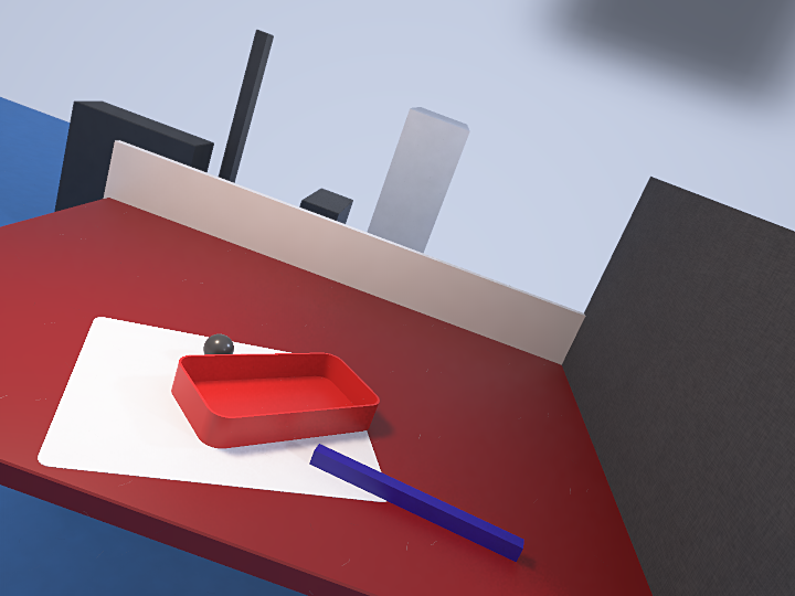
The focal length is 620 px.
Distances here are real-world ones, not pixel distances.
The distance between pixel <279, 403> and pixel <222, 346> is 11.7 centimetres.
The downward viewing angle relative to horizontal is 18°.
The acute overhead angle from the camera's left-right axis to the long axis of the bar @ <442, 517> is 15°.
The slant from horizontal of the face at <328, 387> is 1°.
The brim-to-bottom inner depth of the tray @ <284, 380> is 4.0 centimetres.
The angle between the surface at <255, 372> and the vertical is 1°.
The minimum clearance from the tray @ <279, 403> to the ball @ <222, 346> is 2.9 centimetres.
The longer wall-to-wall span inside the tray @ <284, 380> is 24.8 centimetres.
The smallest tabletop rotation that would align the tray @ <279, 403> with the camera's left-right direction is 38°.
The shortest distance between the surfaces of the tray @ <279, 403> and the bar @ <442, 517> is 3.7 centimetres.
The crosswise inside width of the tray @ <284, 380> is 13.4 centimetres.
